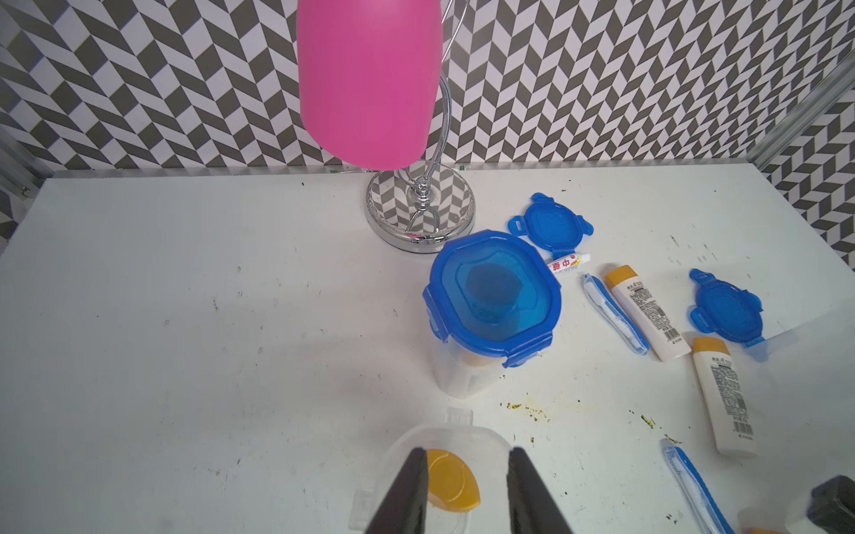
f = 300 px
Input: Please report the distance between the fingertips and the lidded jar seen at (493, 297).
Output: About 11.2 cm.
